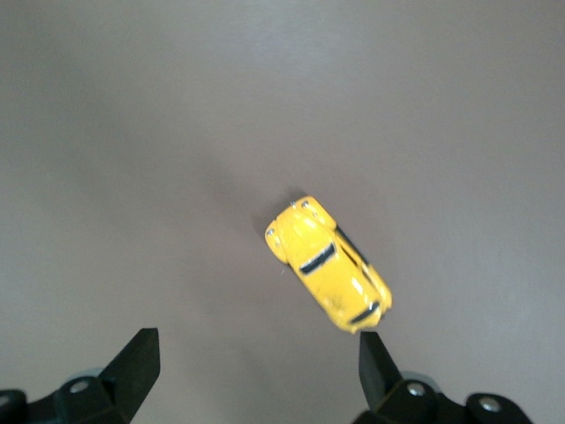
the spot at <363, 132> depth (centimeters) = 24.2
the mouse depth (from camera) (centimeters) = not in view
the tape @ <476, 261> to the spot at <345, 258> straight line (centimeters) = not in the image
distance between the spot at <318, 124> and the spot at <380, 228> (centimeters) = 8.8
